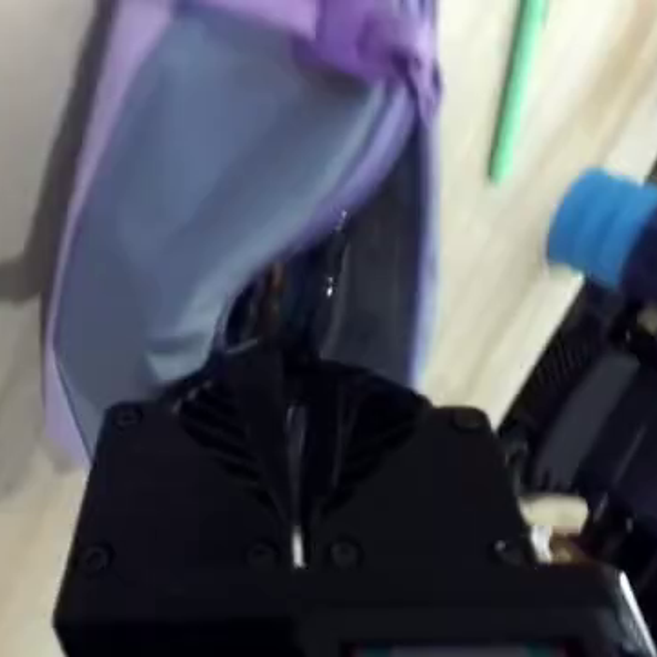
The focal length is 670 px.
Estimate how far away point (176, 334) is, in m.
0.198
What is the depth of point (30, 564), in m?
0.278
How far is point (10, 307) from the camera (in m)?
0.220
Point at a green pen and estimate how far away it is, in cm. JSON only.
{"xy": [511, 126], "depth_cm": 36.3}
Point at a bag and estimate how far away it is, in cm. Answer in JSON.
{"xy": [256, 172], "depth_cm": 17.0}
